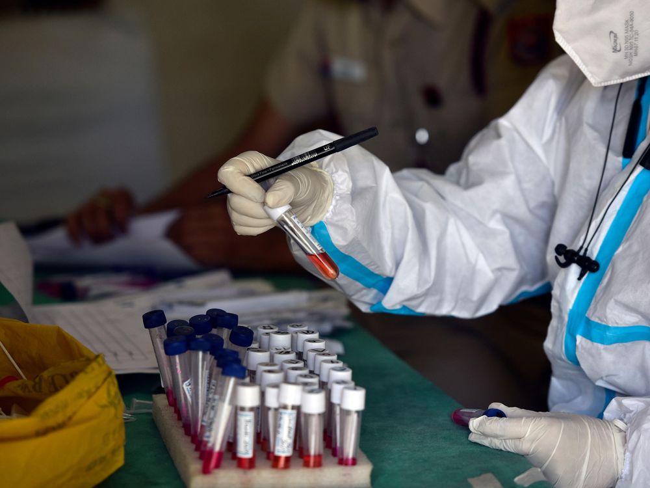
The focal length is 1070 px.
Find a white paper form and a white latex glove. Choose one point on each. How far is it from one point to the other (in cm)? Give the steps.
White paper form: at (118, 249), depth ~ 143.3 cm
White latex glove: at (281, 192), depth ~ 80.9 cm
Difference across the image ~ 24.7 cm
Depth difference = 143.3 - 80.9 = 62.4 cm
Distance = sqrt(difference across the image**2 + depth difference**2) = sqrt(24.7**2 + 62.4**2) = 67.1 cm
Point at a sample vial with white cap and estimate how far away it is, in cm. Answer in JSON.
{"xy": [286, 423], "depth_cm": 73.0}
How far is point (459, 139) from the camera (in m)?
1.477
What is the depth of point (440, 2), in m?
1.458
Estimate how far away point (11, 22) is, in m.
1.976
